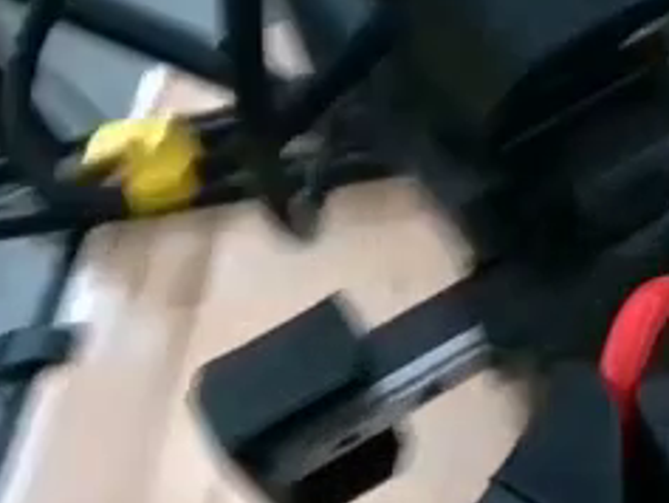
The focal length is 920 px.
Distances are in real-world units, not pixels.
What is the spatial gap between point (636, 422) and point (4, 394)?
1.799 ft

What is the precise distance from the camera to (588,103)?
6.69 inches

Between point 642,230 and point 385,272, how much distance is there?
0.369 m

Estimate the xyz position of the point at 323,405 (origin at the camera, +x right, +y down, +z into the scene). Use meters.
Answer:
(-0.001, 0.029, 0.174)

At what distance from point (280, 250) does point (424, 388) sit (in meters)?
0.401

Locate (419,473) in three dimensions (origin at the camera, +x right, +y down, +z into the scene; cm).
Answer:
(4.3, 10.9, 44.7)

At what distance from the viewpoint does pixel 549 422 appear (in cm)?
8.4

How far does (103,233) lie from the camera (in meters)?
0.646

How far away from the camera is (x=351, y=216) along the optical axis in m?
0.574

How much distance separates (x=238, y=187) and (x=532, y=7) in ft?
1.571

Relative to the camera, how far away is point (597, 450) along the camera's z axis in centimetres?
7.7

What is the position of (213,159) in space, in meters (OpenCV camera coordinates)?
(-0.075, -0.060, 0.628)

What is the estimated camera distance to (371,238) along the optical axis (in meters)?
0.556

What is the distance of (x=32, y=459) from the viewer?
0.543m

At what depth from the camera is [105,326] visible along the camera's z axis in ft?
1.932

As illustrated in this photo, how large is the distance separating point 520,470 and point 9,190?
0.648m

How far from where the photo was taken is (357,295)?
533 millimetres

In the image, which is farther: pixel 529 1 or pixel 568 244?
pixel 568 244

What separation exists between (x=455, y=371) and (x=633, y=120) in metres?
0.061
